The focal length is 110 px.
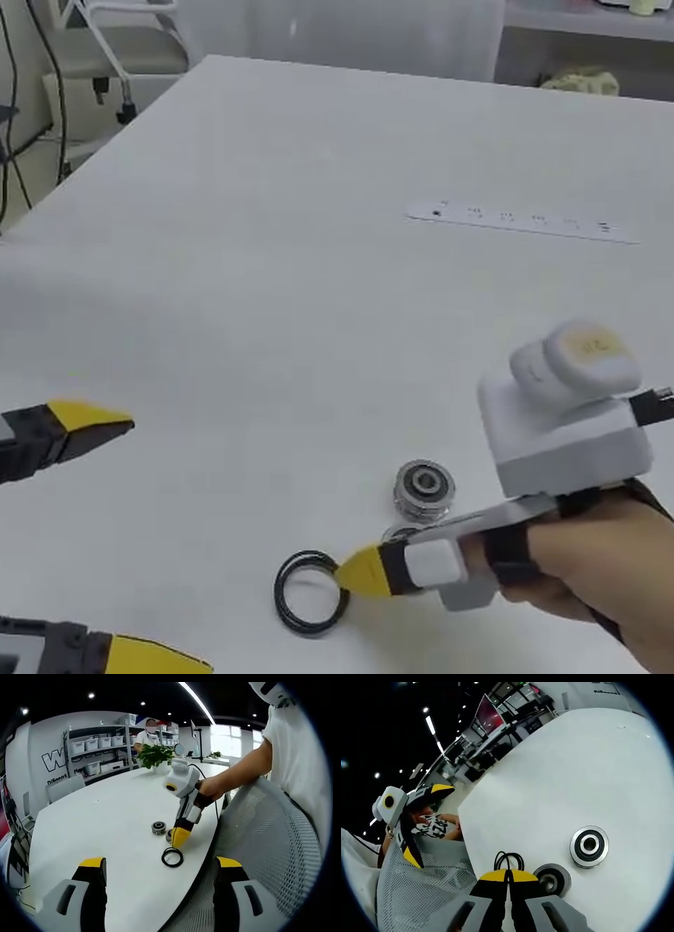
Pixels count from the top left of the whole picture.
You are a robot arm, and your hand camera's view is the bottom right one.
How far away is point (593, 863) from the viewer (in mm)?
69

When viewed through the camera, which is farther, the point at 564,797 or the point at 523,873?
the point at 564,797

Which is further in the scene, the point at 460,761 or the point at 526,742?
the point at 460,761

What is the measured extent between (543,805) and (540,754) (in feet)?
0.632

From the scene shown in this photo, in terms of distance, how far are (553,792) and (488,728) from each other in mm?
719

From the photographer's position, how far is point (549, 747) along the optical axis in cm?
26.8

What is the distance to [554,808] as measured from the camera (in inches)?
5.96

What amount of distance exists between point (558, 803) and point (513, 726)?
2.076 ft

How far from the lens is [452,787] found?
167mm

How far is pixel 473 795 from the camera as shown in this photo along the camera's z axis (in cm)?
41.0

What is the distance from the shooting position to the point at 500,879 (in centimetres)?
7.7

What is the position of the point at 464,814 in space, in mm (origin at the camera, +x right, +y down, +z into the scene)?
(-152, 0, 356)

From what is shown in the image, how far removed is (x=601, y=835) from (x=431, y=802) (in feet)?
0.846

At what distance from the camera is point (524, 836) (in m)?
0.158

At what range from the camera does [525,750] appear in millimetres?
368

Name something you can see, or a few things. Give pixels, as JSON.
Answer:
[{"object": "rings", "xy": [508, 861]}]

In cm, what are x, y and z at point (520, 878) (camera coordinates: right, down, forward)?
(1.0, 5.3, 8.0)

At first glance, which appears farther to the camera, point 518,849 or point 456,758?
point 456,758
